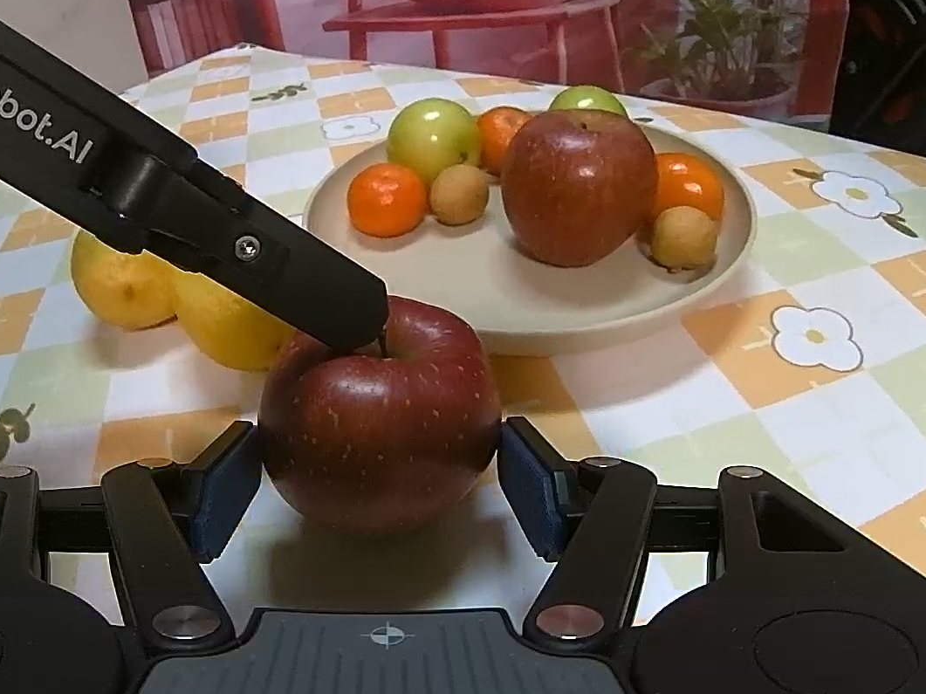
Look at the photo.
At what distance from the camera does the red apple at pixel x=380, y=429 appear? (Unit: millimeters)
123mm.
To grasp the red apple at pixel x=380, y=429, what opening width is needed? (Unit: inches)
2in.
